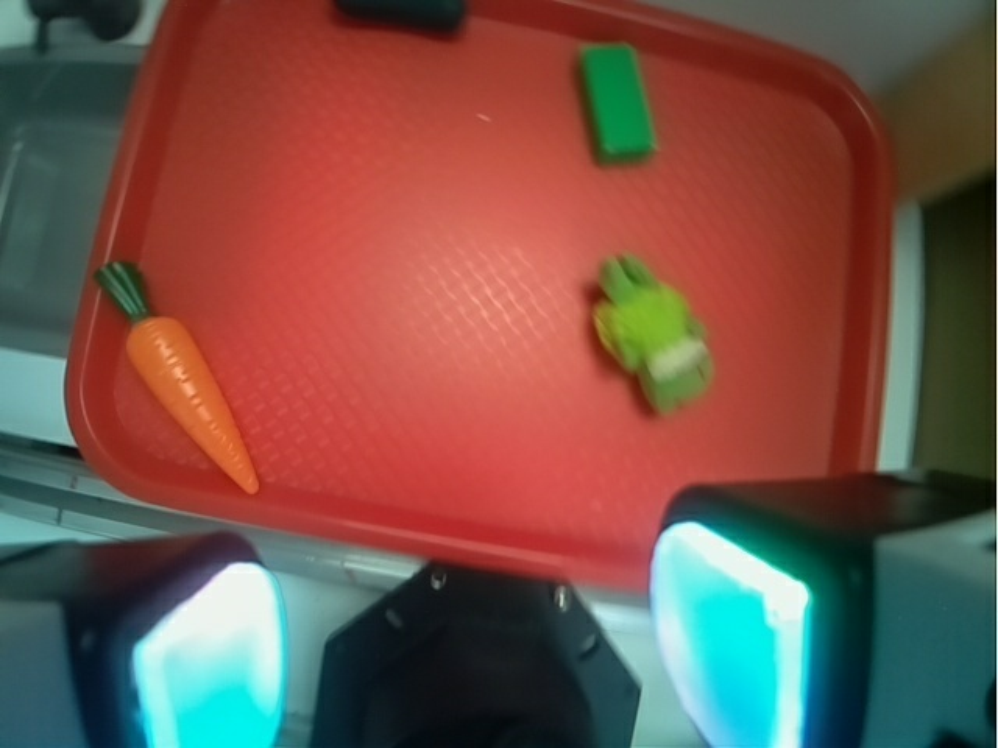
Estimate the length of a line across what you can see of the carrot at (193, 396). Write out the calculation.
True size ≈ 12.3 cm
Endpoints: (101, 267), (258, 486)
Size in the image = √((258 - 101)² + (486 - 267)²) = 269 px
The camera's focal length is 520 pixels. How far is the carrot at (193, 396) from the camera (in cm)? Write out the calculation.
Distance from the camera = focal length × true size / size in the image = 520 × 12.3 / 269 = 23.8 cm
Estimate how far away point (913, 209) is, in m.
0.285
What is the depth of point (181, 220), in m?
0.253
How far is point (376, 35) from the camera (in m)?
0.267
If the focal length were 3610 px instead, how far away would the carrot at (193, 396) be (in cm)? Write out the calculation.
Distance from the camera = focal length × true size / size in the image = 3610 × 12.3 / 269 = 165.1 cm
